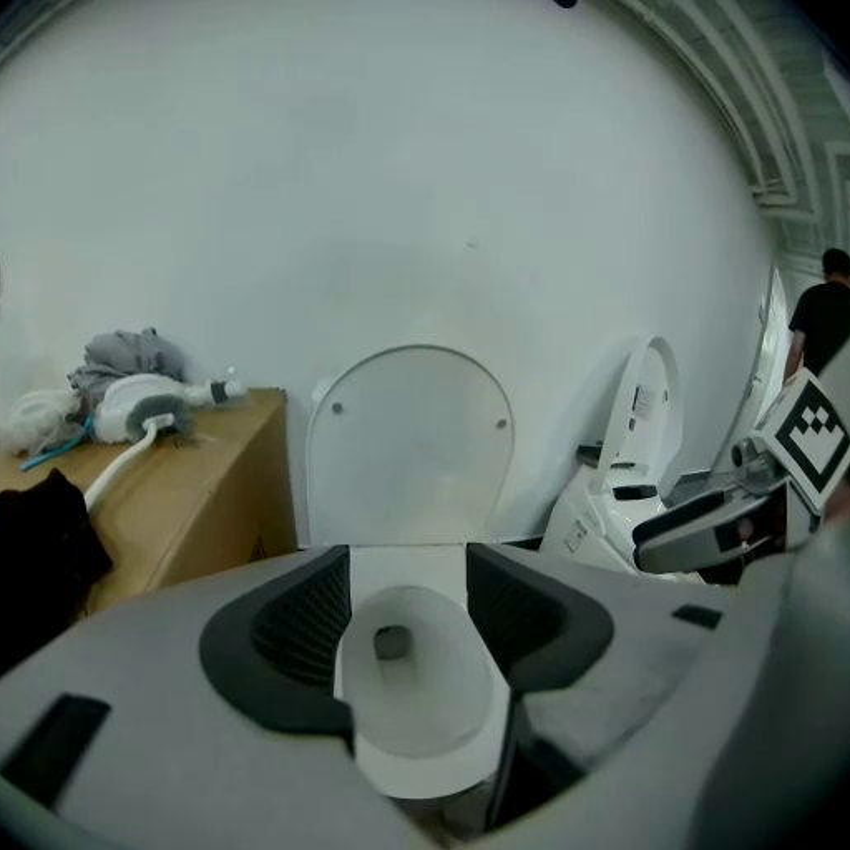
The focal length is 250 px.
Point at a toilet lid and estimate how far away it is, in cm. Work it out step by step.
Pixel: (412, 432)
Edges: (307, 444), (512, 444)
Apparent size = 512 - 307 = 205 px
True size ≈ 35.6 cm
Distance from the camera = focal length · true size / apparent size = 250 · 35.6 / 205 = 43.4 cm
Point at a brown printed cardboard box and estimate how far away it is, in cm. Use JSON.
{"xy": [205, 505], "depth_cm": 23.3}
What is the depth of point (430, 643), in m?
0.452
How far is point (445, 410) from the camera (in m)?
0.401
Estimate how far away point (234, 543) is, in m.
0.306
